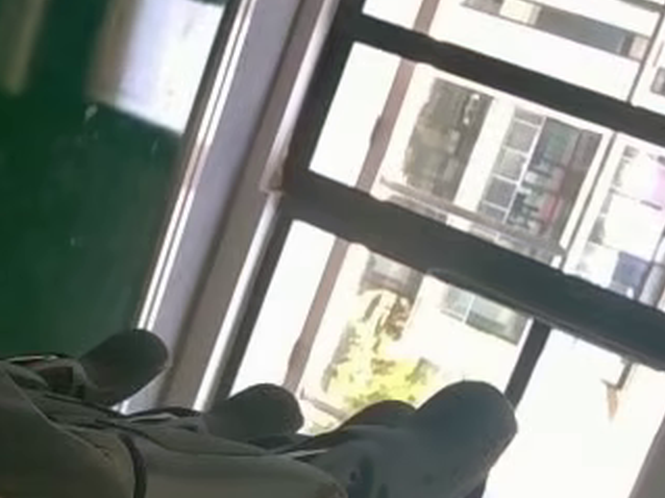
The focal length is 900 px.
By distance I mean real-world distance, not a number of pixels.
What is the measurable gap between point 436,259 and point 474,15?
28.87 inches

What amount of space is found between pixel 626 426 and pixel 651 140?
775 mm

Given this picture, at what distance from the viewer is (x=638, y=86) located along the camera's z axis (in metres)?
2.54

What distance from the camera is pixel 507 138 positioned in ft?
8.69

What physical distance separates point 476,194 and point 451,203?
3.04 inches

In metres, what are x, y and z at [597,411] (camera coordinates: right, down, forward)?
(0.710, 0.434, 2.528)

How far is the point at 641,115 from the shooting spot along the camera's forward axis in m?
2.53

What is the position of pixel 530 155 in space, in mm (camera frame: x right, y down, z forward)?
(566, -275, 2630)

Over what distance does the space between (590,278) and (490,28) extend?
0.78 m

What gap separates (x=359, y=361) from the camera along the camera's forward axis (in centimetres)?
279.7

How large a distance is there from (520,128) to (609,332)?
0.62 m

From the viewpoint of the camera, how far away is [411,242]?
2.72 metres

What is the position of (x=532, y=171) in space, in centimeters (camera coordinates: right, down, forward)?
(57.2, -22.7, 263.1)

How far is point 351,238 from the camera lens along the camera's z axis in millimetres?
2767

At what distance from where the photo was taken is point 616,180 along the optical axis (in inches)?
100.74

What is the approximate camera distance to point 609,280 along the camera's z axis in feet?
8.42

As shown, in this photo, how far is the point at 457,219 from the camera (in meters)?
2.69
